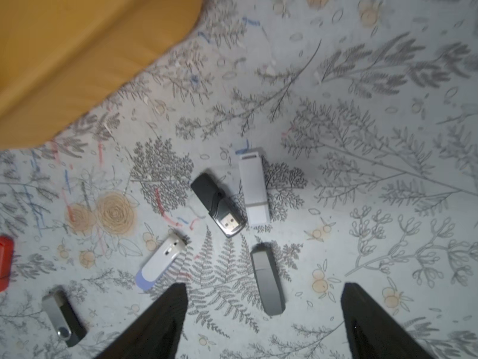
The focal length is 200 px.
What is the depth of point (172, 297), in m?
0.083
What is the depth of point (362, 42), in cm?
14.2
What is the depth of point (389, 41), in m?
0.140
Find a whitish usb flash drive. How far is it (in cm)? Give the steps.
Position in the image: (172, 247)
Edges: (138, 286), (180, 238)
Size in pixels = sqrt((180 - 138)^2 + (286 - 238)^2) = 64 px
Physical size ≈ 6.0 cm
Depth = focal length * physical size / size in pixels = 200 * 6.0 / 64 = 18.8 cm
